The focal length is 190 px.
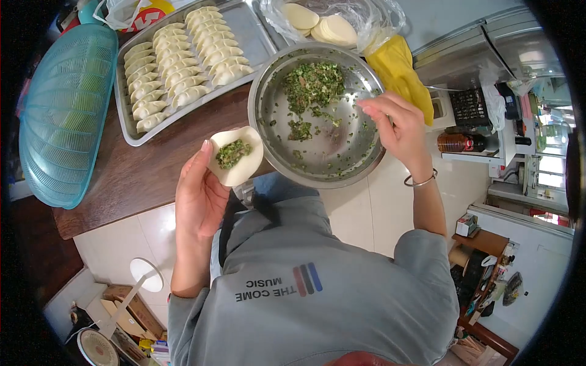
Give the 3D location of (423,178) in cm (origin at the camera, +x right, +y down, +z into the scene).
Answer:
(19.7, 0.5, 24.0)

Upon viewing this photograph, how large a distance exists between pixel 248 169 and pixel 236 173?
14 mm

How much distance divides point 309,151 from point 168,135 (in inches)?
10.44

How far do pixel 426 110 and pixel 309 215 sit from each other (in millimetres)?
399

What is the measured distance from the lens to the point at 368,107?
22.2 cm

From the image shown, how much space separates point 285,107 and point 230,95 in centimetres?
10.1

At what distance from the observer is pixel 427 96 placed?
327 mm

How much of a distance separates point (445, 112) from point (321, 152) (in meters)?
1.089

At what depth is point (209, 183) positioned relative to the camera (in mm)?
225

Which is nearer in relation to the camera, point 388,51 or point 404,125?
point 404,125

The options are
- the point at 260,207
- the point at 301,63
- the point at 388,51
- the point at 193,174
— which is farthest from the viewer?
the point at 260,207

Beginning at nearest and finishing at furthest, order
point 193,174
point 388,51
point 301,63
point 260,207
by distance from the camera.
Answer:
point 193,174 < point 301,63 < point 388,51 < point 260,207

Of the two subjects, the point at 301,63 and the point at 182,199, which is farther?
the point at 301,63

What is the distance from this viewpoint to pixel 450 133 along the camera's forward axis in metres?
1.176

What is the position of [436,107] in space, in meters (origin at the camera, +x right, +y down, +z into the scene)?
(1.187, -0.581, 1.174)

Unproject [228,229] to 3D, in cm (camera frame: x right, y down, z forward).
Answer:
(-17.0, 13.6, 44.3)

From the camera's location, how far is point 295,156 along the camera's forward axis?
12.64 inches

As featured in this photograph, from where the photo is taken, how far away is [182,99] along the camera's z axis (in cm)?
25.7

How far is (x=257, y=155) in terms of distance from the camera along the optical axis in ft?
0.712

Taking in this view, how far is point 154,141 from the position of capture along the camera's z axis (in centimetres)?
27.5

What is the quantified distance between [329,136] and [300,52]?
0.160m

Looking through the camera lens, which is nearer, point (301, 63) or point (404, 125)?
point (404, 125)

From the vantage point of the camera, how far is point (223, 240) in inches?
16.51
